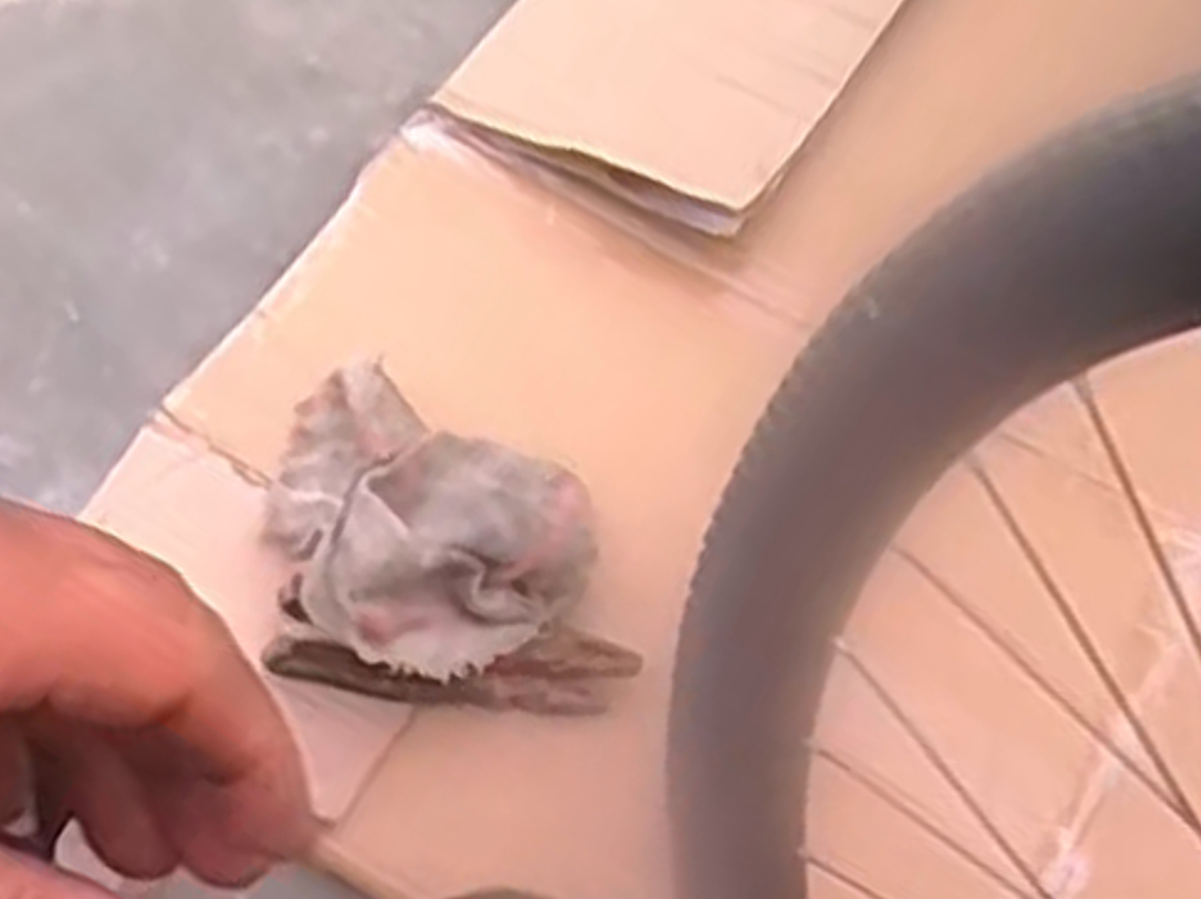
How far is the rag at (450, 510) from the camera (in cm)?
83.6
